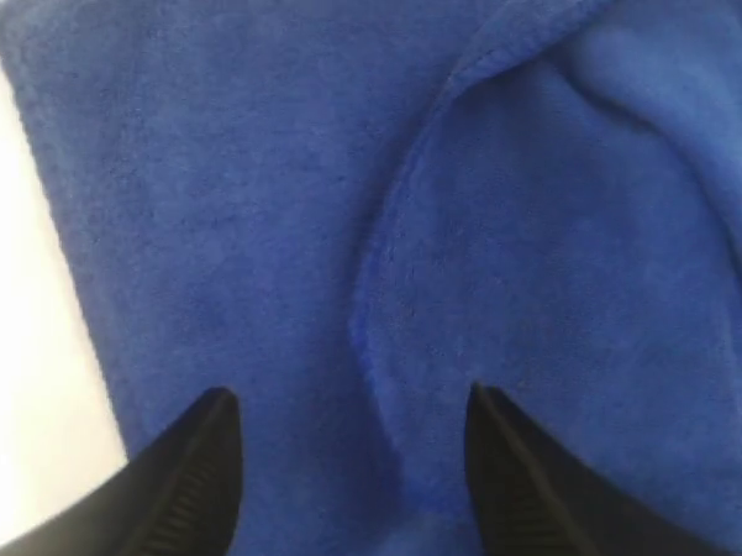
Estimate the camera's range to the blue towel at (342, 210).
Maybe 154 mm.

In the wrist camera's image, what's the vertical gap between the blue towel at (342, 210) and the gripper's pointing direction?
Should be 32 mm up.

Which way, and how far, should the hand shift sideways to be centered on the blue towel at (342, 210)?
It's 2 mm left.

